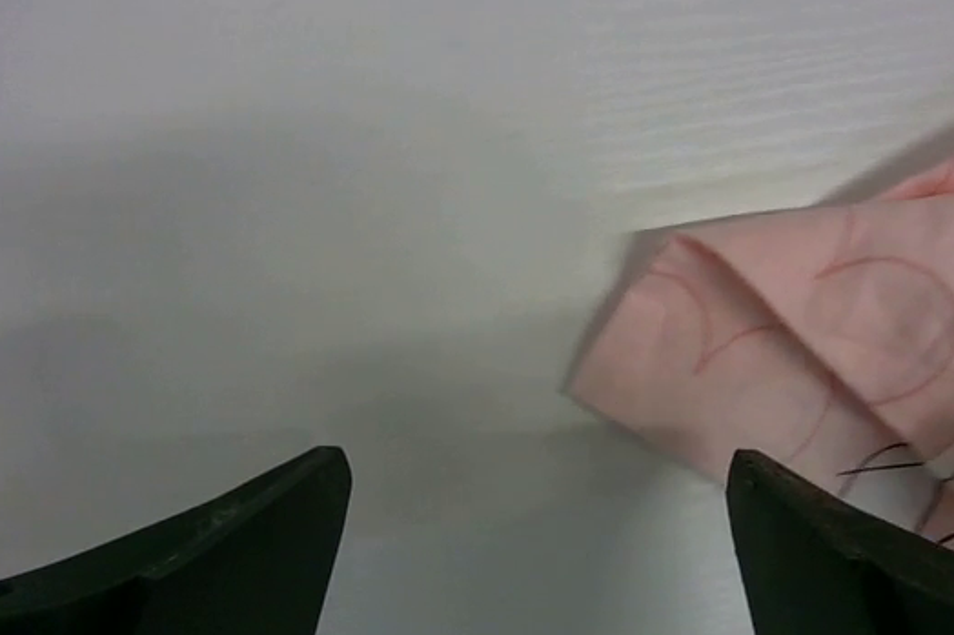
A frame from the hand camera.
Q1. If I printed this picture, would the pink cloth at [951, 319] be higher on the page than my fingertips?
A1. Yes

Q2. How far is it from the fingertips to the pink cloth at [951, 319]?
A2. Approximately 100 mm

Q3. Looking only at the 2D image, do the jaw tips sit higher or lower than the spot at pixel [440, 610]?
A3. Higher

